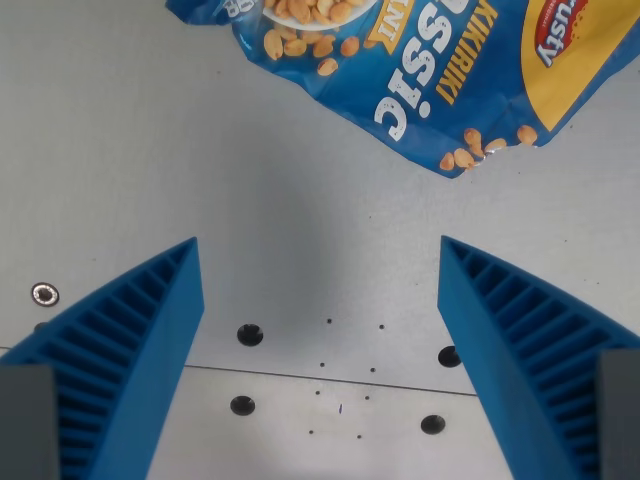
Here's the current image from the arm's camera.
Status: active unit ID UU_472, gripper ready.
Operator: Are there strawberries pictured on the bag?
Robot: No, peanuts are pictured.
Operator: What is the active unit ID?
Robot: The active unit ID is UU_472.
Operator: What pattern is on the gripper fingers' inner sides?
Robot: They have a pattern of parallel ridges.
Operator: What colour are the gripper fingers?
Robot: The gripper fingers are blue with dark grey parts.
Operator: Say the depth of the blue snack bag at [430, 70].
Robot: Roughly 32.0 centimetres.
